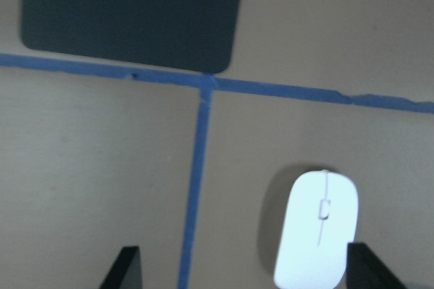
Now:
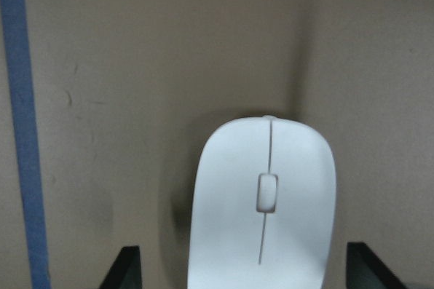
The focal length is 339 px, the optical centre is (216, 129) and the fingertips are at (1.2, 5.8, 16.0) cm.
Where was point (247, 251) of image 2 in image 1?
[311, 239]
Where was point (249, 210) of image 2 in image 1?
[314, 217]
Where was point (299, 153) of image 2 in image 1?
[341, 189]
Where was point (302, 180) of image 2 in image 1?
[342, 204]
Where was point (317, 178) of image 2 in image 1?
[350, 203]
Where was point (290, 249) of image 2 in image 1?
[334, 239]
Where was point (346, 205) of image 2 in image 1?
[362, 217]
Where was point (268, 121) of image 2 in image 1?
[325, 172]
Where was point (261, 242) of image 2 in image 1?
[319, 234]
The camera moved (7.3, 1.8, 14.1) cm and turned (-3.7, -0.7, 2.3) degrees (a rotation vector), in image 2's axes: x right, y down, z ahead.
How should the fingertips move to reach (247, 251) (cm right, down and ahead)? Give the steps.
Match in image 1: (311, 239)
Lens distortion: small
Without the rotation = (311, 239) rotated by (3.7, 0.7, -2.3) degrees = (318, 212)
Parallax in x = 318 - 247 = 71 px
Pixels from centre = 318 - 216 = 102 px
Depth = (focal length * move right - pixels from centre * move ahead) / parallax = (339 * 7.3 - 102 * 14.1) / 71 = (2474.7 - 1438.2) / 71 = 1036.5 / 71 = 14.6 cm
Right of the camera = (x - centre x) * depth / focal length = (247 - 216) * 14.6 / 339 = 1.3 cm
Down from the camera = (y - centre y) * depth / focal length = (251 - 129) * 14.6 / 339 = 5.3 cm
From the fingertips = (right, down, depth) - fingertips = (1.3, 5.3, 14.6) - (1.2, 5.8, 16.0) = (0.1, -0.5, -1.4) cm
Between the fingers? yes
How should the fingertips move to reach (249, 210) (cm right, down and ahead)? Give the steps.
Match in image 1: (314, 217)
Lens distortion: small
Without the rotation = (314, 217) rotated by (3.7, 0.7, -2.3) degrees = (320, 190)
Parallax in x = 320 - 249 = 71 px
Pixels from centre = 320 - 216 = 104 px
Depth = (focal length * move right - pixels from centre * move ahead) / parallax = (339 * 7.3 - 104 * 14.1) / 71 = (2474.7 - 1466.4) / 71 = 1008.3 / 71 = 14.2 cm
Right of the camera = (x - centre x) * depth / focal length = (249 - 216) * 14.2 / 339 = 1.4 cm
Down from the camera = (y - centre y) * depth / focal length = (210 - 129) * 14.2 / 339 = 3.4 cm
From the fingertips = (right, down, depth) - fingertips = (1.4, 3.4, 14.2) - (1.2, 5.8, 16.0) = (0.2, -2.4, -1.8) cm
Between the fingers? no
